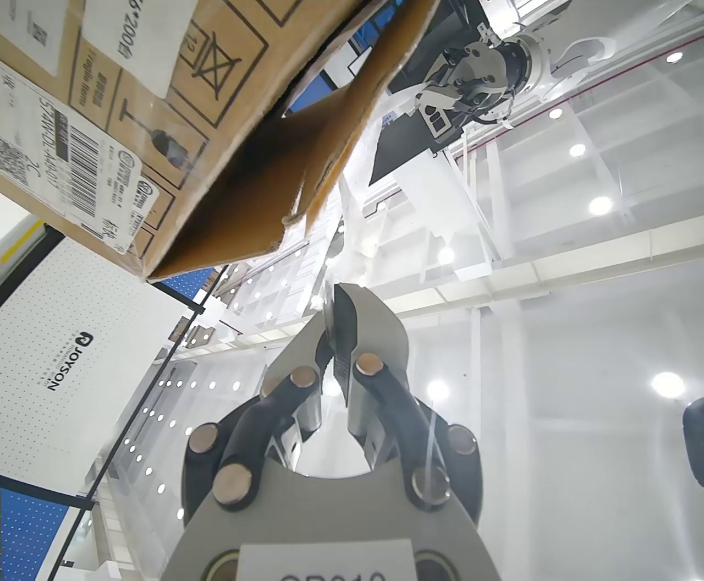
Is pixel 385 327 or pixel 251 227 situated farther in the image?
pixel 251 227

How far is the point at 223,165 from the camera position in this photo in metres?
0.102

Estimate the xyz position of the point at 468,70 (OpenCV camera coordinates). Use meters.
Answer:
(0.155, -0.282, 0.312)

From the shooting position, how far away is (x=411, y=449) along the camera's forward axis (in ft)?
0.206

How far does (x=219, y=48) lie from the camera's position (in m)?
0.070

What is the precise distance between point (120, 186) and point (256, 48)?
0.310 feet

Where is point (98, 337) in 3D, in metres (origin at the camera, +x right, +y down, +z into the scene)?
(-1.679, 0.302, 1.723)

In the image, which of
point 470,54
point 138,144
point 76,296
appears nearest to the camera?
point 138,144

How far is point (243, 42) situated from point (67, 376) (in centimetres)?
235.6

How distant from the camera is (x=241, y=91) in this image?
7.9 centimetres

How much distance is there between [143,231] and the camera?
5.49 inches

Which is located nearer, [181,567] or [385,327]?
[181,567]

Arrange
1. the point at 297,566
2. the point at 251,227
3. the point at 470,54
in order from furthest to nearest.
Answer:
1. the point at 470,54
2. the point at 251,227
3. the point at 297,566

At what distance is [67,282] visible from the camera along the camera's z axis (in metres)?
1.669

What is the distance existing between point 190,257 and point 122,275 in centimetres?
233.9

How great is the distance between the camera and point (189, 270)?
0.166m

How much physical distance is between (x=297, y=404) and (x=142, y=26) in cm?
11.9

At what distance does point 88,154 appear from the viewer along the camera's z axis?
104 millimetres

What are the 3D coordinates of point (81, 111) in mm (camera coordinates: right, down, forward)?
(-100, -69, 89)

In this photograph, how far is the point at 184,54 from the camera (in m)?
0.072

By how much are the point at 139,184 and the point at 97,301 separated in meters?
2.329

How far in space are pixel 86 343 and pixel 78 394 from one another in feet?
1.043
